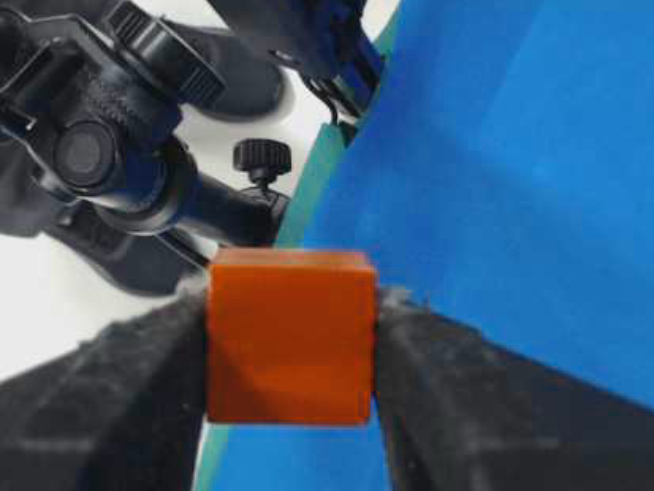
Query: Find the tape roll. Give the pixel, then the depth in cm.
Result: I can't see the tape roll here.
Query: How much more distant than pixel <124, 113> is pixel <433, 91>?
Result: About 11.9 cm
